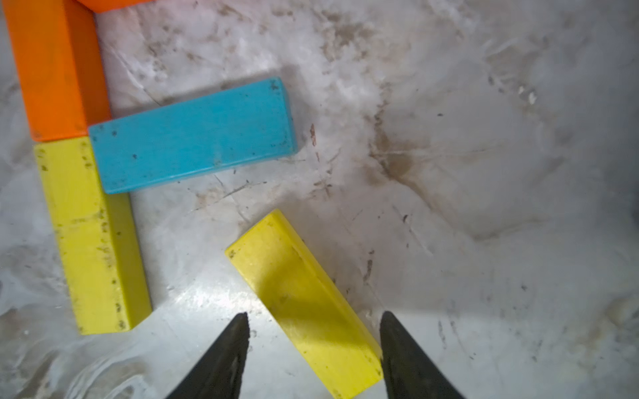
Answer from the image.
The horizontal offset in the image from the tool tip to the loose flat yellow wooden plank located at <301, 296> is 0.7 centimetres to the left.
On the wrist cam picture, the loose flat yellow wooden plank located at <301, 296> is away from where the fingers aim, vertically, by 0.6 centimetres up.
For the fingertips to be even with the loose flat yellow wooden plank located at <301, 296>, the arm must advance 0.9 centimetres.
